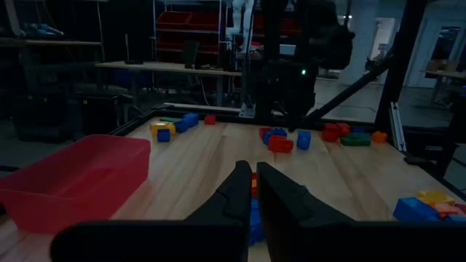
In the approach direction, what's the distance between the fingertips and the yellow block at (431, 196)? -> roughly 224 mm
The blue block at (413, 211) closer than 800 mm to the fingertips? True or false? -> true
Estimate the left/right move needed to align the gripper with the yellow block at (431, 196). -> 307 mm right
What is the up/down distance the TCP must travel in the tool frame to align with the yellow block at (431, 196)? -> 170 mm down
